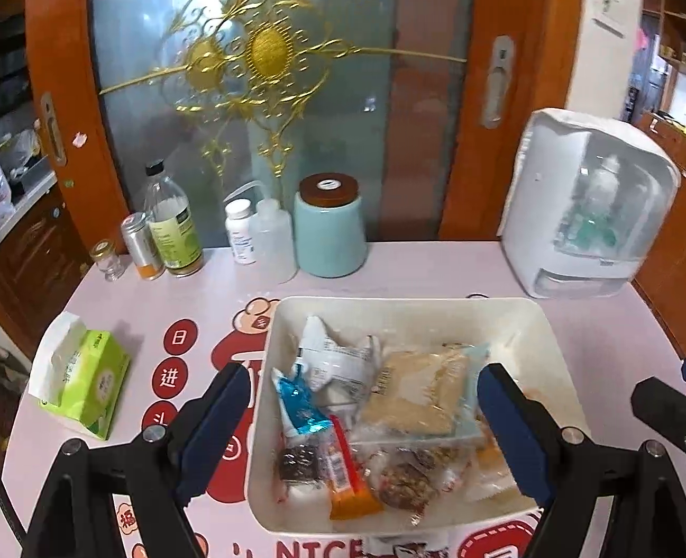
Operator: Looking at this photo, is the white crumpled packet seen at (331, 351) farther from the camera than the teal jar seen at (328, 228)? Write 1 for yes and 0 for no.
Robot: 0
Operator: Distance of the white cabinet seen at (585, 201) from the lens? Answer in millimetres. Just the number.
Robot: 359
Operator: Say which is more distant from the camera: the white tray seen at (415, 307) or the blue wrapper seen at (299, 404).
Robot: white tray
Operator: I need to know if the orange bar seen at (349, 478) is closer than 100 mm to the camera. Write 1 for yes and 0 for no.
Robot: 0
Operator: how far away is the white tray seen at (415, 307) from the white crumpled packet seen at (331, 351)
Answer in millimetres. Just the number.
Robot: 109
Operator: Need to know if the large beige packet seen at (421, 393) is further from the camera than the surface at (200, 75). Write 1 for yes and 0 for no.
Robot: 0
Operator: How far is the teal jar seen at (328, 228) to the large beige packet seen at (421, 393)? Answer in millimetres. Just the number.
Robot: 252
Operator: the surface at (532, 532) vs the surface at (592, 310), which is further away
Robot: surface at (592, 310)
